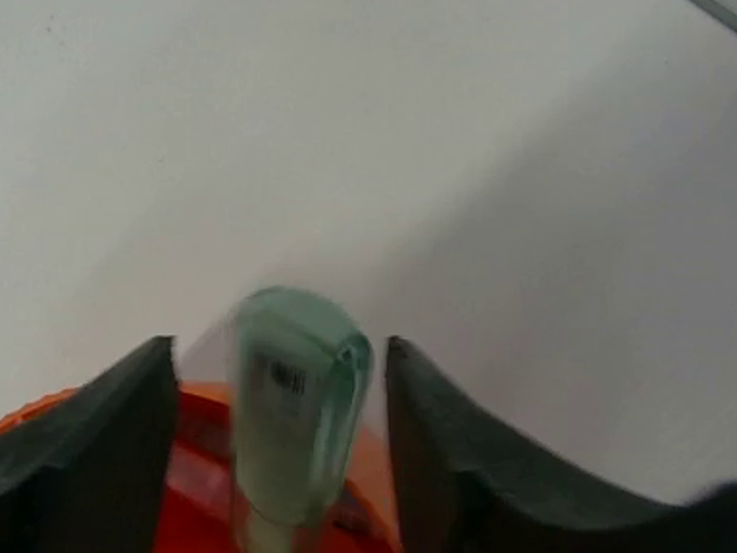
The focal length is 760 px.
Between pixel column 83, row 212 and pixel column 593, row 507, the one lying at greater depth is pixel column 83, row 212.
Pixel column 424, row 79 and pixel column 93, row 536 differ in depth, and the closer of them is pixel column 93, row 536.
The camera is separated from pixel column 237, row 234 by 0.274 m.
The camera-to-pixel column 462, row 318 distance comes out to 0.254 m.
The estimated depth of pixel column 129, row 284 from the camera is 0.280 m.
